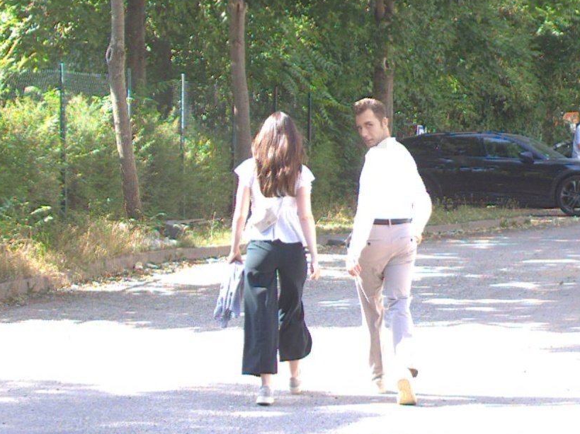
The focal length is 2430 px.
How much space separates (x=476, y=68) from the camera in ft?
155

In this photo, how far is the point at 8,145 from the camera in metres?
24.3

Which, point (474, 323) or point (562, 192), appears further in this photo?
point (562, 192)

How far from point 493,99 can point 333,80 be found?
895 centimetres

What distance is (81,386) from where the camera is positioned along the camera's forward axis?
1491 centimetres

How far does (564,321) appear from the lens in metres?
19.3

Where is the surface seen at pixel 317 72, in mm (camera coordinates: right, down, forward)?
(461, -2421, 40903)

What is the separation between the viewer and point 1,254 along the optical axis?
70.1ft

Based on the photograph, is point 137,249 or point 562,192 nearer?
point 137,249

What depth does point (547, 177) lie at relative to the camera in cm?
4209

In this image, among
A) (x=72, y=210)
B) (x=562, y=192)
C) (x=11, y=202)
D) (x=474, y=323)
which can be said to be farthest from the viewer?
(x=562, y=192)

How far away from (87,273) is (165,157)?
7359 millimetres

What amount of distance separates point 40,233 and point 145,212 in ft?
11.9

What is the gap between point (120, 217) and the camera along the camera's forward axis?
1013 inches

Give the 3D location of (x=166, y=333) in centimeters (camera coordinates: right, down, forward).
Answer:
(-94, 88, 1846)

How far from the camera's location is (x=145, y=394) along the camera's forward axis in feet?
47.7

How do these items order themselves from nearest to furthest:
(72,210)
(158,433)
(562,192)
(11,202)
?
1. (158,433)
2. (11,202)
3. (72,210)
4. (562,192)

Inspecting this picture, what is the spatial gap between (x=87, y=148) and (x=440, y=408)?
13.5 m

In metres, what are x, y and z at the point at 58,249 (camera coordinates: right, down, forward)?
(-2.17, 0.30, 22.87)

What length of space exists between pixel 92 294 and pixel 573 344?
5.82 metres

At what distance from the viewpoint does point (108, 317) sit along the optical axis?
781 inches

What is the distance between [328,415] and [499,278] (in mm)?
10273
